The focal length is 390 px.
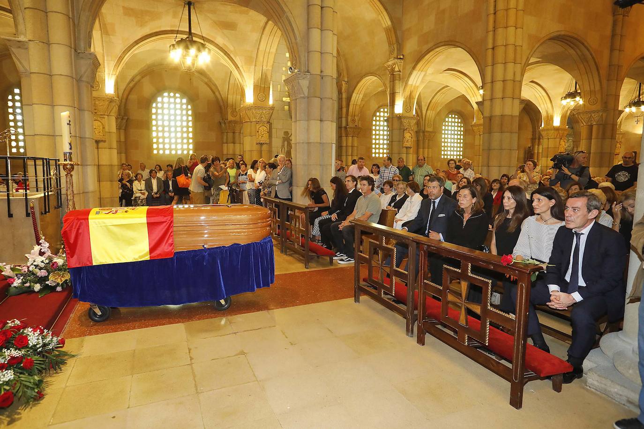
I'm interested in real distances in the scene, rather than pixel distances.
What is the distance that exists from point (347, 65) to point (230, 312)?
50.3 ft

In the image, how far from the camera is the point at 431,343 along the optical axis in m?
3.52

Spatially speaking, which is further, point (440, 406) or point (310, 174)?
point (310, 174)

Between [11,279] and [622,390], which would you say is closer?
[622,390]

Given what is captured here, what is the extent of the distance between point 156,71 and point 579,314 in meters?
18.9

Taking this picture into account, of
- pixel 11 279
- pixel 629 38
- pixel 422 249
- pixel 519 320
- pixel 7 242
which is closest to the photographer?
pixel 519 320

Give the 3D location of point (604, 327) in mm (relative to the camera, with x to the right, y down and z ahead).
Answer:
(2415, 962, 3322)

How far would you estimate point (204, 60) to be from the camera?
11.6 metres

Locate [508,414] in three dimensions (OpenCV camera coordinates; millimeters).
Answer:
(1216, 1304, 2539)

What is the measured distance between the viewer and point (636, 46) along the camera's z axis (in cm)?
1323

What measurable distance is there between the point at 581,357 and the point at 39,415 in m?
3.80

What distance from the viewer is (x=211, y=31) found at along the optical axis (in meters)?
14.1

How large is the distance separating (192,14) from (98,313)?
12.5 meters

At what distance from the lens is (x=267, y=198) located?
24.0 ft

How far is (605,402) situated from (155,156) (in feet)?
60.6

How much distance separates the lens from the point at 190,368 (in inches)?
120

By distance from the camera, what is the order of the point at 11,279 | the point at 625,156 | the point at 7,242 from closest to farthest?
the point at 11,279 < the point at 7,242 < the point at 625,156

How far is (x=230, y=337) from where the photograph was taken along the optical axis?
3592 mm

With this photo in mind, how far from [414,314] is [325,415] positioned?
152cm

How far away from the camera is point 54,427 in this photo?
2.38m

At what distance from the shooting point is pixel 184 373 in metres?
2.98

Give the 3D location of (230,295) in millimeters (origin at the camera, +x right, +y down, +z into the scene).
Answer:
(-1009, 900, 4305)

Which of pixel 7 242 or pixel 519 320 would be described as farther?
pixel 7 242
